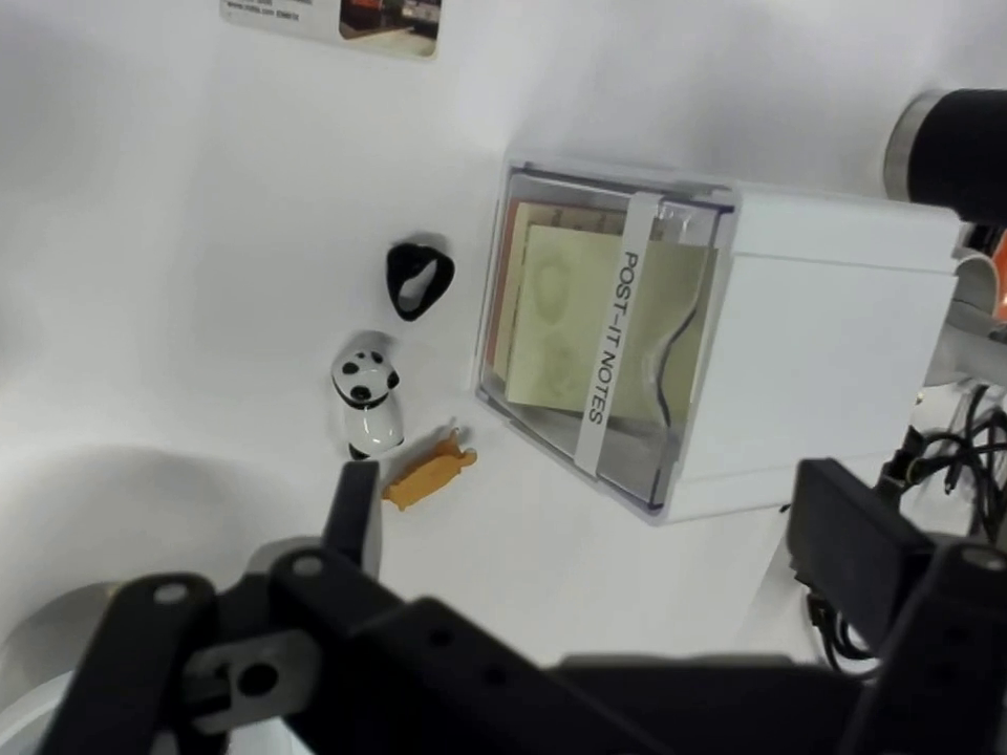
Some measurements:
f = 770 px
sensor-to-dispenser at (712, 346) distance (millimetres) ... 231
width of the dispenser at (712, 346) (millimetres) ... 106
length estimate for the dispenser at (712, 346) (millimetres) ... 175
